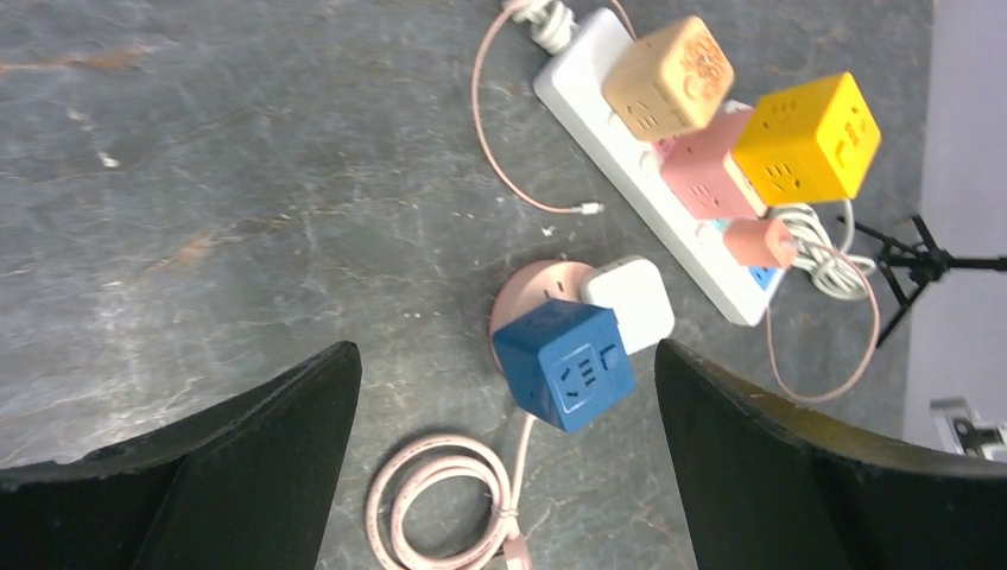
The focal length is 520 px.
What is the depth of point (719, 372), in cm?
11.4
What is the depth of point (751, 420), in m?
0.090
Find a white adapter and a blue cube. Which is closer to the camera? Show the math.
White adapter: at (624, 285), depth ≈ 35.9 cm
Blue cube: at (561, 353), depth ≈ 29.7 cm
Comparison: 29.7 < 35.9
Closer: blue cube
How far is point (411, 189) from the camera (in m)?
0.336
